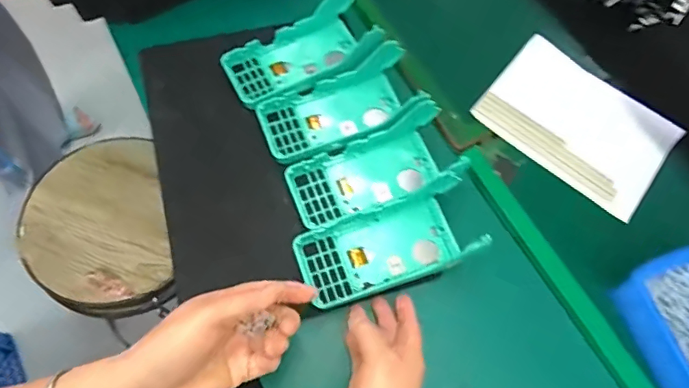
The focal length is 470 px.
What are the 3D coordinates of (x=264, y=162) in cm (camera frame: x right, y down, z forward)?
(-8.2, -3.2, 48.8)

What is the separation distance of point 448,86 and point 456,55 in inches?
1.73

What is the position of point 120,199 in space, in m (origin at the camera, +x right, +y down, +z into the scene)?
(-0.361, 0.009, 0.763)

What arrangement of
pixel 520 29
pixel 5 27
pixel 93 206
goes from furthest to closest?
pixel 5 27, pixel 93 206, pixel 520 29

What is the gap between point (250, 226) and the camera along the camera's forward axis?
19.06 inches

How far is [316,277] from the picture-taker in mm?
455

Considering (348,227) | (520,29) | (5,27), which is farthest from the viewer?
(5,27)

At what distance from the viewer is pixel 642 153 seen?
20.68 inches

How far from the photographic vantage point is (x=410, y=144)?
20.04 inches

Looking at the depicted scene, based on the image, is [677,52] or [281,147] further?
[677,52]

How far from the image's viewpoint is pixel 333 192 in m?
0.491

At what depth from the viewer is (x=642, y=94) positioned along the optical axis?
1.889 feet

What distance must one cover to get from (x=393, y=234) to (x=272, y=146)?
15.7 centimetres

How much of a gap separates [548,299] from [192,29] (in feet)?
1.730

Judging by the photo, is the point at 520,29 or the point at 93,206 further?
the point at 93,206

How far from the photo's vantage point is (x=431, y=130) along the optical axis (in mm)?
524

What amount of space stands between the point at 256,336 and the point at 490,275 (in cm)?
27.3

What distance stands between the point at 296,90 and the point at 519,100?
25.7 centimetres

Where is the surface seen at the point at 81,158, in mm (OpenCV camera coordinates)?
(-432, -59, 778)

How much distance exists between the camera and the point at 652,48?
1.939ft

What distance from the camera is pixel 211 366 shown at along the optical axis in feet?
1.131

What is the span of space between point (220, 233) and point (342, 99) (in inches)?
8.12

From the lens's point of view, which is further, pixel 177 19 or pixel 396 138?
pixel 177 19
